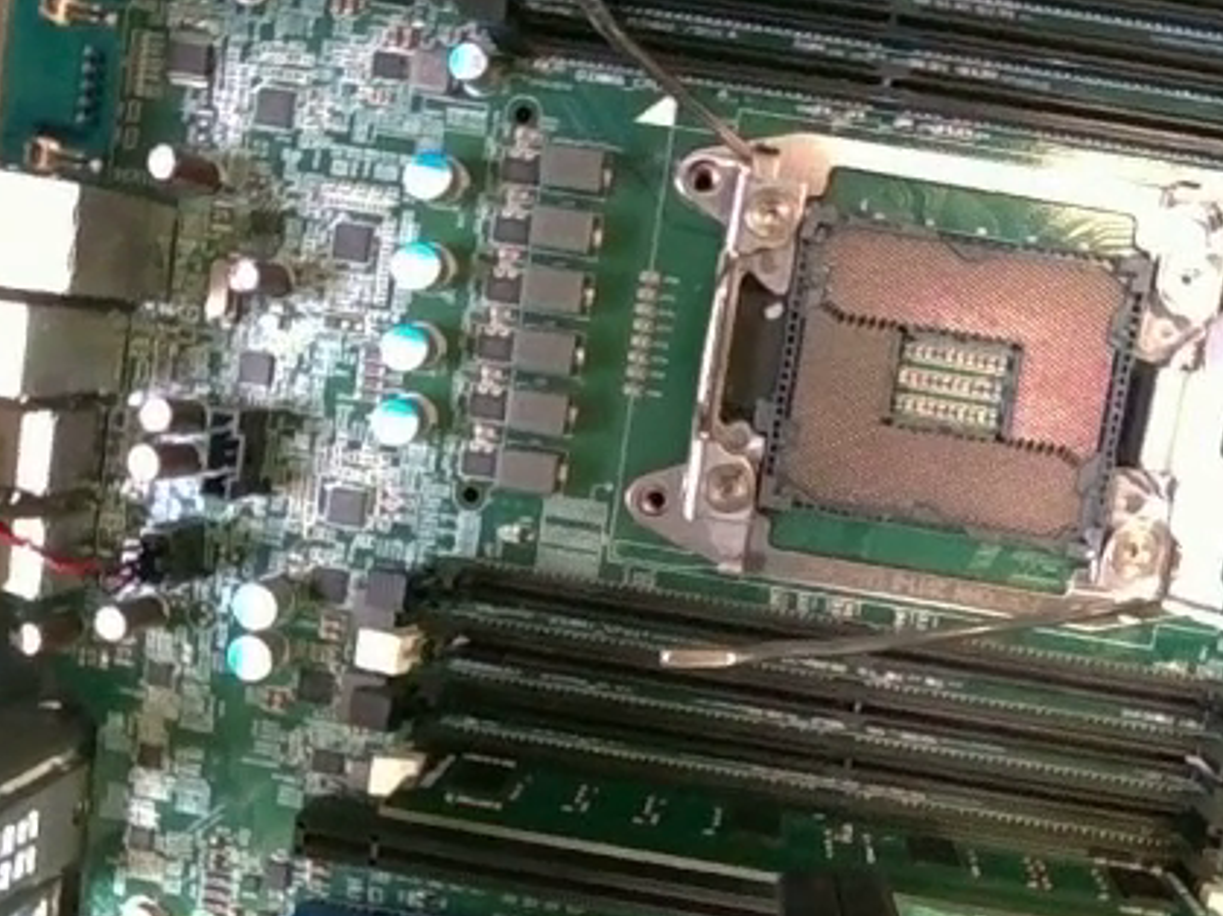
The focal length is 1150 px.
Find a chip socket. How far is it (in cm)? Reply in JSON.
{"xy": [955, 366], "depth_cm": 19.7}
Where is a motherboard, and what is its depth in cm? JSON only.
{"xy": [1163, 284], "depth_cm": 19.2}
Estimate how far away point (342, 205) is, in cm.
20.0
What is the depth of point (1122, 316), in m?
0.194
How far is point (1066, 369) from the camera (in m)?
0.196
